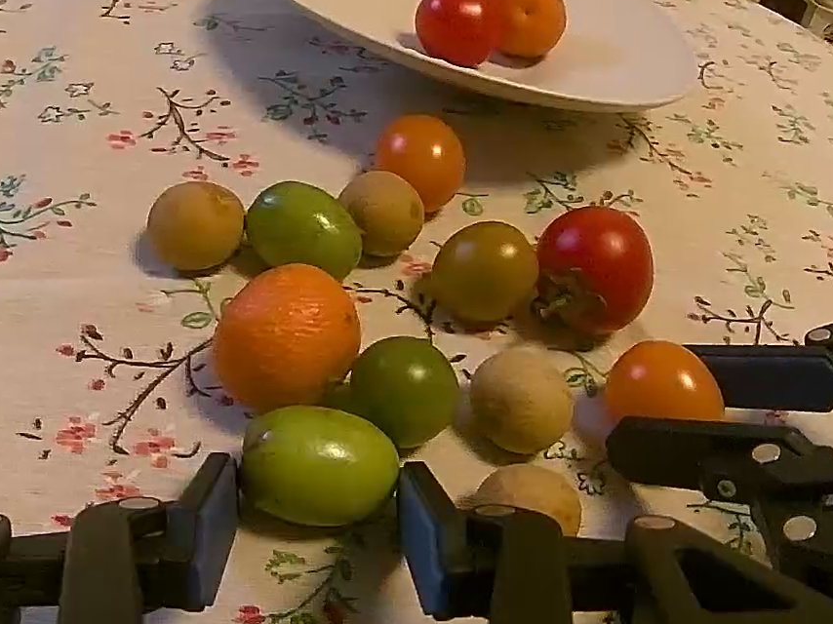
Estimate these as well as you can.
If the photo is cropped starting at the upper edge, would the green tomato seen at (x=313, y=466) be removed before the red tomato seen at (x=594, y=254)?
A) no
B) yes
A
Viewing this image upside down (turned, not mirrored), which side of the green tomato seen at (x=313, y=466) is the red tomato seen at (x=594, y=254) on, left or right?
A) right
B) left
B
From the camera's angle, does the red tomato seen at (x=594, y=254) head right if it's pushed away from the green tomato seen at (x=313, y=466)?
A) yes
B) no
A
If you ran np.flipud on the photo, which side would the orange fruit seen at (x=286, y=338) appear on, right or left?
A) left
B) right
A
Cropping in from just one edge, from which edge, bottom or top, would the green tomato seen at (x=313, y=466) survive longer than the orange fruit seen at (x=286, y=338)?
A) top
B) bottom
A
